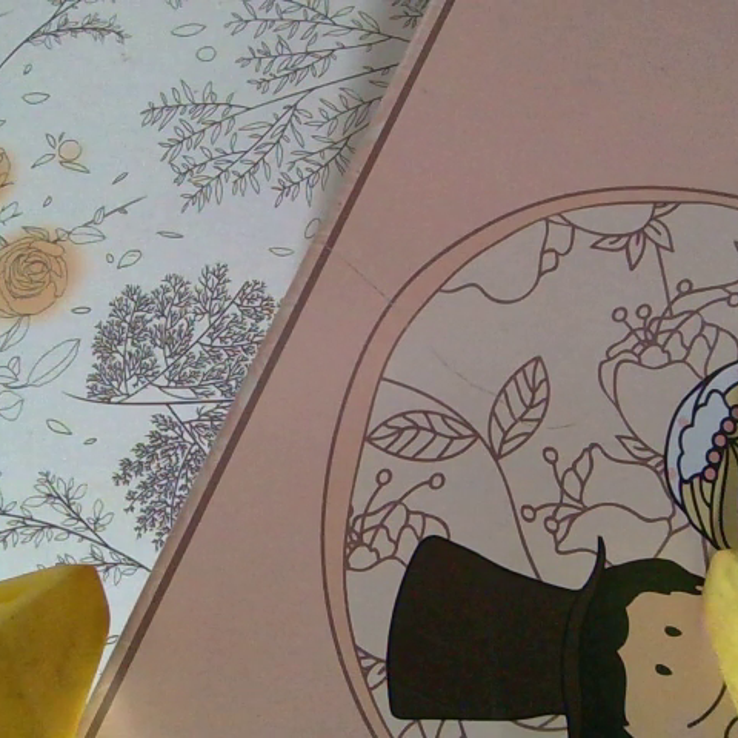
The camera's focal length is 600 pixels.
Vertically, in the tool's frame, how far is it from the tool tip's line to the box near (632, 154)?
Up by 60 millimetres.
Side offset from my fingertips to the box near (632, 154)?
Right by 40 millimetres.
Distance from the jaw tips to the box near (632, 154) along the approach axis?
40 millimetres.
